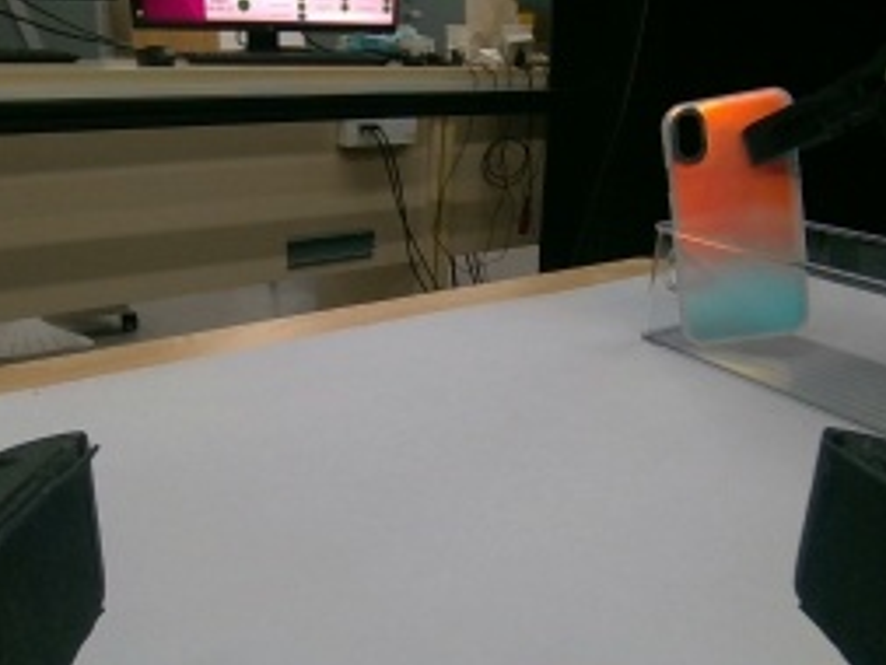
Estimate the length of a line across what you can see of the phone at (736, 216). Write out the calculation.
Actual span ≈ 14.2 cm
Edges: (726, 95), (747, 336)
Span in the image = √((747 - 726)² + (336 - 95)²) = 242 px
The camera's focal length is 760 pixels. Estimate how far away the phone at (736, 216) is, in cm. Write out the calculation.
Distance from the camera = focal length · actual span / span in the image = 760 · 14.2 / 242 = 44.6 cm
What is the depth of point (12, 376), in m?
0.472
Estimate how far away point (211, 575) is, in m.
0.267
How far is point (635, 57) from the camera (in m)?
1.317
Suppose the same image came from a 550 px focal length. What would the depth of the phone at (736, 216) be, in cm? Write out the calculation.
Distance from the camera = focal length · actual span / span in the image = 550 · 14.2 / 242 = 32.3 cm
